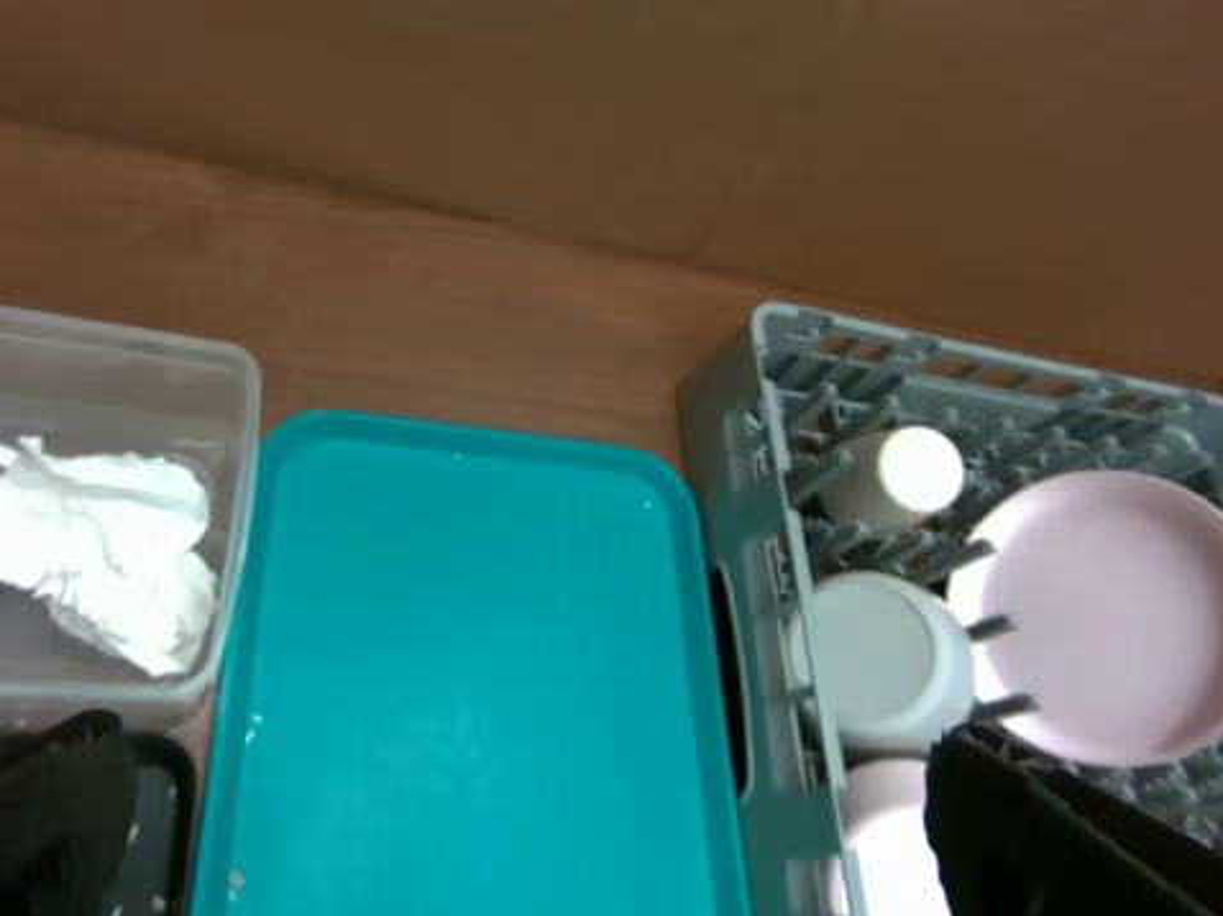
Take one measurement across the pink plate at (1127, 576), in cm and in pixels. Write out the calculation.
Physical span ~ 18.1 cm
Edge pixels: (1075, 474), (1163, 760)
Span in the image = sqrt((1163 - 1075)**2 + (760 - 474)**2) = 299 px
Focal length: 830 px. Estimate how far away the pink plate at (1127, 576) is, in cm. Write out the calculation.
Depth = focal length * physical span / span in the image = 830 * 18.1 / 299 = 50.2 cm
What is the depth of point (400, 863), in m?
0.444
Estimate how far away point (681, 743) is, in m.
0.524
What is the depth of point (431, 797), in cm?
46.4
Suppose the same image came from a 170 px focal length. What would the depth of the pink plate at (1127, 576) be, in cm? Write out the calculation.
Depth = focal length * physical span / span in the image = 170 * 18.1 / 299 = 10.3 cm
